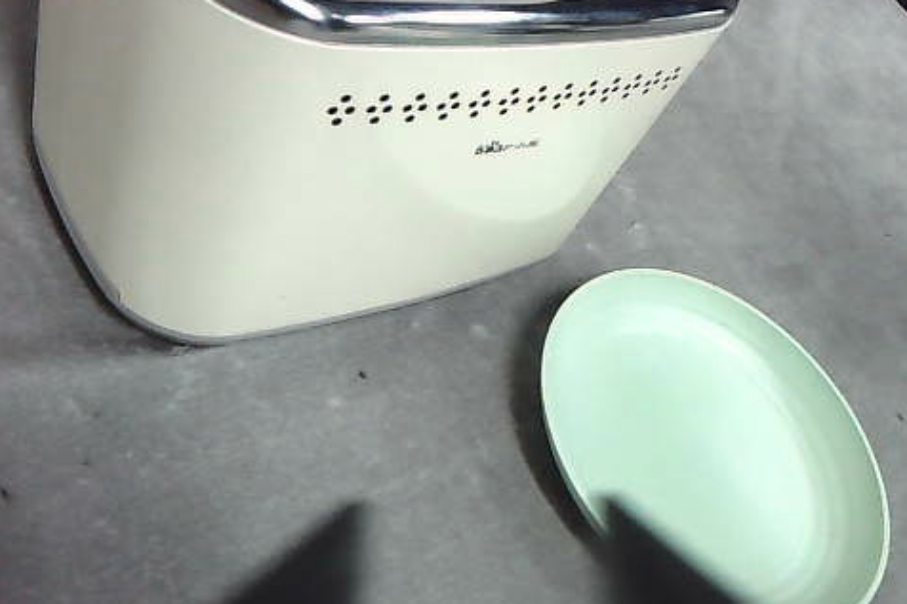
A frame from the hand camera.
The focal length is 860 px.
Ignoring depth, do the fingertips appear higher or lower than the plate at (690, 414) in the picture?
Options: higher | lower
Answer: lower
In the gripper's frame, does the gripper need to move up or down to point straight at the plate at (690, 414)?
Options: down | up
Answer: down
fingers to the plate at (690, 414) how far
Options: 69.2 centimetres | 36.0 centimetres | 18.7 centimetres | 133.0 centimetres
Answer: 36.0 centimetres
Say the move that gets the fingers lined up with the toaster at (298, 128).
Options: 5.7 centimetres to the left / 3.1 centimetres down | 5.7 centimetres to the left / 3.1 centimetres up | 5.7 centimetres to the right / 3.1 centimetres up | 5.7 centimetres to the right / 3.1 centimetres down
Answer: 5.7 centimetres to the left / 3.1 centimetres up
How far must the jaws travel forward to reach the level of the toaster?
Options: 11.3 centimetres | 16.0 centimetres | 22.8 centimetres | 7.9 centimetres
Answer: 16.0 centimetres
